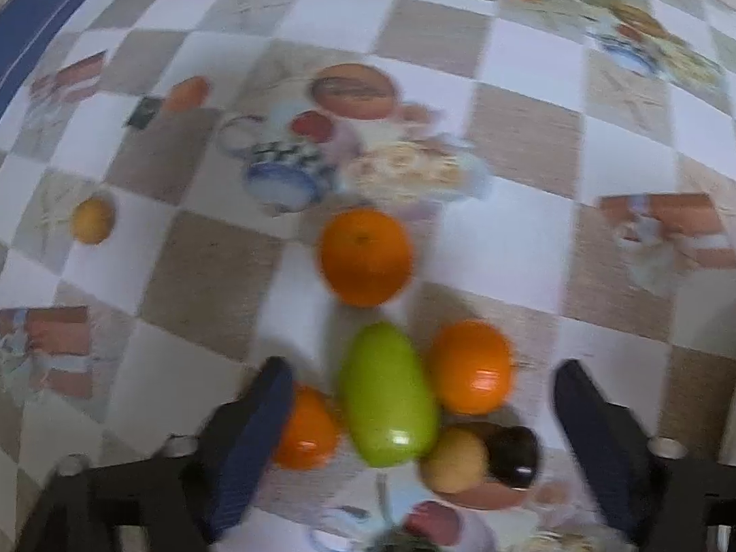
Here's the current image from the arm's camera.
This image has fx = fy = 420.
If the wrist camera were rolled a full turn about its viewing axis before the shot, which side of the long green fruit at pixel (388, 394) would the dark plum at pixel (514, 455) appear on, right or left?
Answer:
Right
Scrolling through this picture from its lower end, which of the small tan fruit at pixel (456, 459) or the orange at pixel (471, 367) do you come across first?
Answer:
The small tan fruit
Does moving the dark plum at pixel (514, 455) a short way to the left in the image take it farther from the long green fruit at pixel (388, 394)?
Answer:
No
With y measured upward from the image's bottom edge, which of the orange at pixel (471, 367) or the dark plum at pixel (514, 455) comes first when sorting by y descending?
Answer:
The orange
